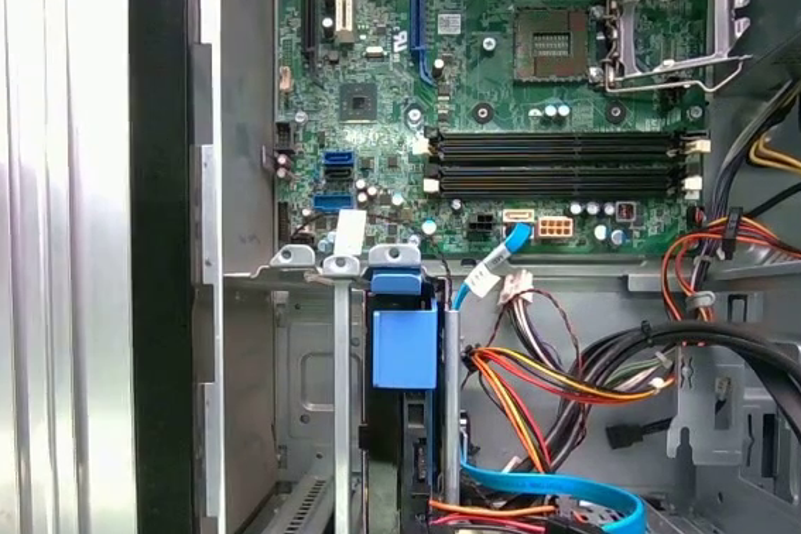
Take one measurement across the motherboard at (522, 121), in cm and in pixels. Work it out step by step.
Physical span ≈ 24.4 cm
Edge pixels: (277, 121), (704, 121)
Span in the image = 704 - 277 = 427 px
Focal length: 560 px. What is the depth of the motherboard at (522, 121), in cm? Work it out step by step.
Distance from the camera = focal length * physical span / span in the image = 560 * 24.4 / 427 = 32.0 cm
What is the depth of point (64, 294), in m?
0.360
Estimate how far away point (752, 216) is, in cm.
32.2
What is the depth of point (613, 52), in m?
0.311
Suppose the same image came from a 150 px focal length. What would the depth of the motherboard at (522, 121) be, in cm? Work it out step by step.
Distance from the camera = focal length * physical span / span in the image = 150 * 24.4 / 427 = 8.6 cm
